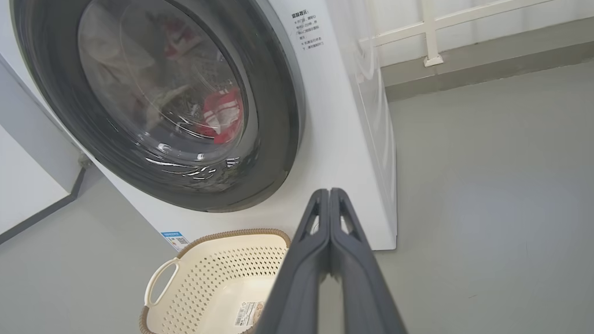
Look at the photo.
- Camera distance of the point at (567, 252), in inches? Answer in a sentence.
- The point at (567, 252) appears at a camera distance of 16.6 inches.
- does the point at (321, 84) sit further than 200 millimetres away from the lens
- Yes.
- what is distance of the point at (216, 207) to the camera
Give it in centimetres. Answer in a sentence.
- The point at (216, 207) has a depth from the camera of 53.3 centimetres.
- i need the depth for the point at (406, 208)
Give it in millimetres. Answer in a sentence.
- The point at (406, 208) is at a depth of 630 millimetres.
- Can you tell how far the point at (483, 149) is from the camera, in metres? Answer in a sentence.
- From the lens, the point at (483, 149) is about 0.689 metres away.
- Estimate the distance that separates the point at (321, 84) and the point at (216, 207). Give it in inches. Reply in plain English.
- Straight-line distance, the point at (321, 84) to the point at (216, 207): 12.1 inches.
